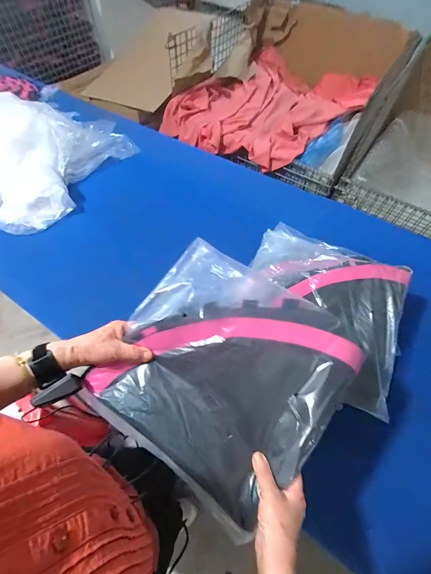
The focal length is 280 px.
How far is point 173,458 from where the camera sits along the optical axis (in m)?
0.460

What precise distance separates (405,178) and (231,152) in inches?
42.96

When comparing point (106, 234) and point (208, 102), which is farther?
point (208, 102)

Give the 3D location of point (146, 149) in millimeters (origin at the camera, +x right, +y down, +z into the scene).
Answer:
(-351, -698, 1399)

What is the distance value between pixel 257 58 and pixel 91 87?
124.3 cm

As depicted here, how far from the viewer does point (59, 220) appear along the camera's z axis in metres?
1.100

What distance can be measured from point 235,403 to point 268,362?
0.090 meters

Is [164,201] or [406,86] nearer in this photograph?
[164,201]

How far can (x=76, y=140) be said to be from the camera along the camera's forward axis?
1.207 meters

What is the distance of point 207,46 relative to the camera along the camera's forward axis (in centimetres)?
164.8

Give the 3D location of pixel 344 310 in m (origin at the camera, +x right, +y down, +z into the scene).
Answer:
(0.334, 0.062, 0.714)

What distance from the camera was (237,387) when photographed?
0.476 metres

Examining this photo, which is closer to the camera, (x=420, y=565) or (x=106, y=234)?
(x=420, y=565)

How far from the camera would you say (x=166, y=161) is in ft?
4.505

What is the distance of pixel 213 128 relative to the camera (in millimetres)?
1805

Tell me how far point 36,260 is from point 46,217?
271 mm

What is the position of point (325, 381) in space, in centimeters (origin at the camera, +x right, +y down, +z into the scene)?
(18.2, 15.7, 45.5)

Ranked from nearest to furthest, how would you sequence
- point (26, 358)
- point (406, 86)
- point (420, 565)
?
point (26, 358)
point (420, 565)
point (406, 86)

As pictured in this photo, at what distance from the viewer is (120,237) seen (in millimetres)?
1296

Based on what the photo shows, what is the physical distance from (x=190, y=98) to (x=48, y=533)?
223.0 cm

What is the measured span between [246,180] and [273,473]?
1140mm

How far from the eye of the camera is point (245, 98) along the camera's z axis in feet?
6.544

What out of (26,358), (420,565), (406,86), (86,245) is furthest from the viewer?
(406,86)
